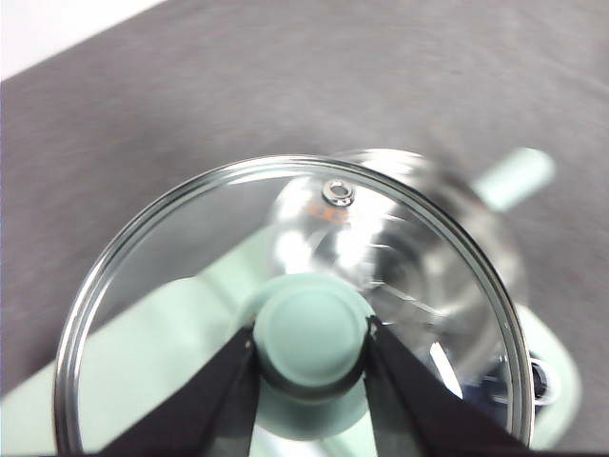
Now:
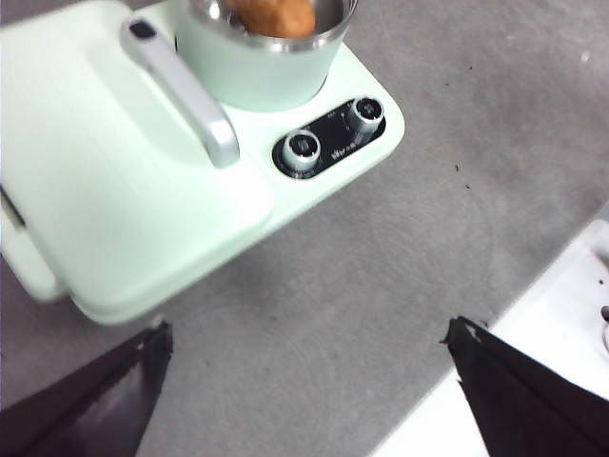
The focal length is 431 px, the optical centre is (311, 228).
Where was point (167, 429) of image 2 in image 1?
out of view
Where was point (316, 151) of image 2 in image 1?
out of view
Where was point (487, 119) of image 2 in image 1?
out of view
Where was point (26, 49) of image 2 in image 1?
[89, 391]
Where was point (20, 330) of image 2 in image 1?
out of view
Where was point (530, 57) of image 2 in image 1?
out of view
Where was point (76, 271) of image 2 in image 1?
out of view
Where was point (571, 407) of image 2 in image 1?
on the gripper
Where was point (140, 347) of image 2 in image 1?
on the gripper
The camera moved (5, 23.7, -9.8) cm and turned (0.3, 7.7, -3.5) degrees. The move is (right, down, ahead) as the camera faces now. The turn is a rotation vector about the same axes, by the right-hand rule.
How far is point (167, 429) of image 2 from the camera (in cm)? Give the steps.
In image 1: out of view, so can't triangulate
Depth by eye ~ 34.7 cm
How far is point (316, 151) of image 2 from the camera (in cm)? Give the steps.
In image 1: out of view, so can't triangulate
Depth by eye ~ 38.8 cm
